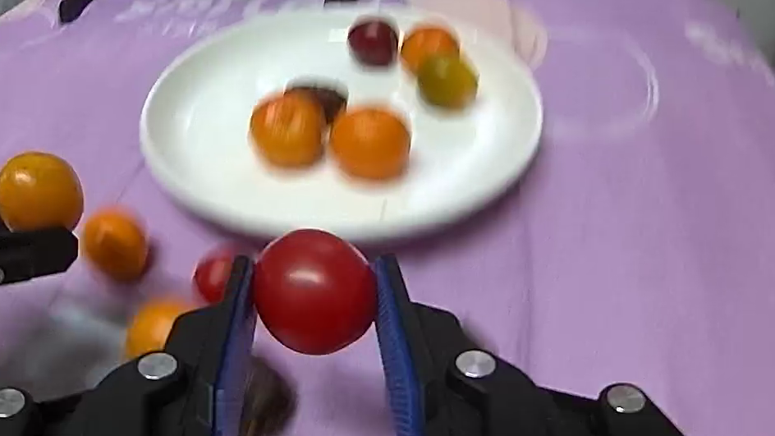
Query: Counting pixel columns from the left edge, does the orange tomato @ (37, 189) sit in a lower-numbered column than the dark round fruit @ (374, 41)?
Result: yes
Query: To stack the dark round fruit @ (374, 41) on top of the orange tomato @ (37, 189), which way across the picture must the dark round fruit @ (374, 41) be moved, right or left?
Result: left
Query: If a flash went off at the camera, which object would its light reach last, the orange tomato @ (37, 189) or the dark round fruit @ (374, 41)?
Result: the dark round fruit
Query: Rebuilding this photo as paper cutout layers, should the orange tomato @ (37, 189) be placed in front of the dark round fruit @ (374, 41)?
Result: yes
